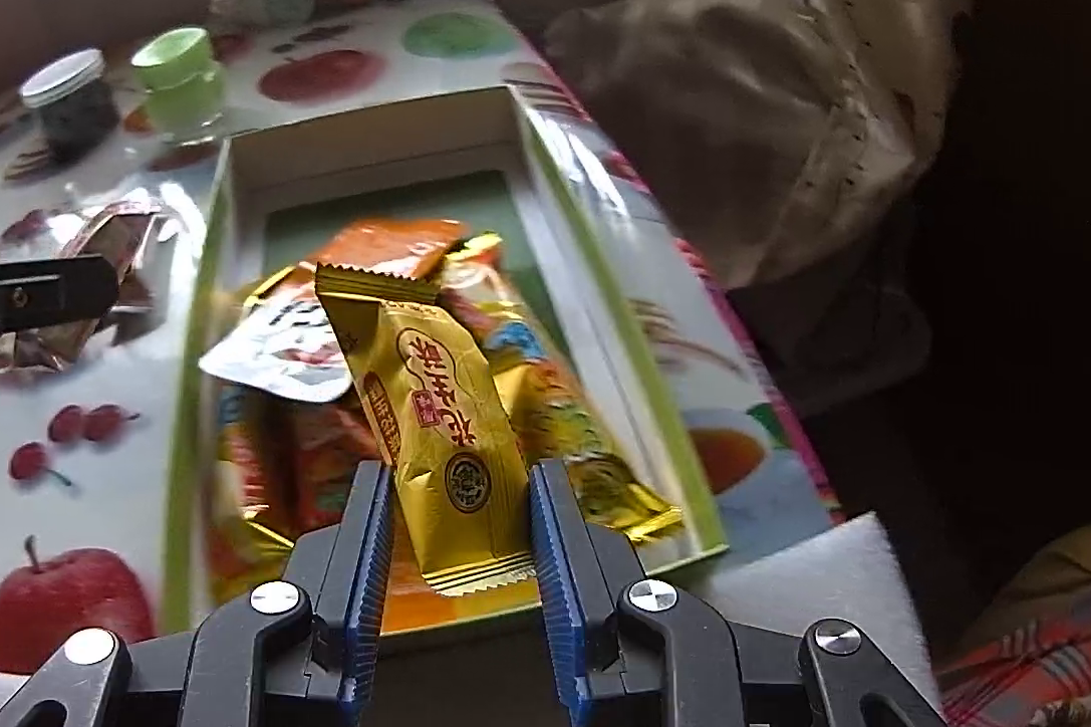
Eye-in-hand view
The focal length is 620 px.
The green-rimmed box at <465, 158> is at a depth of 30.9 centimetres.
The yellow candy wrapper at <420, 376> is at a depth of 12.2 centimetres.
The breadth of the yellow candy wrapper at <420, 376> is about 2.7 centimetres.
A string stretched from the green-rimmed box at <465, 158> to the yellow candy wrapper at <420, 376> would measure 20.9 centimetres.
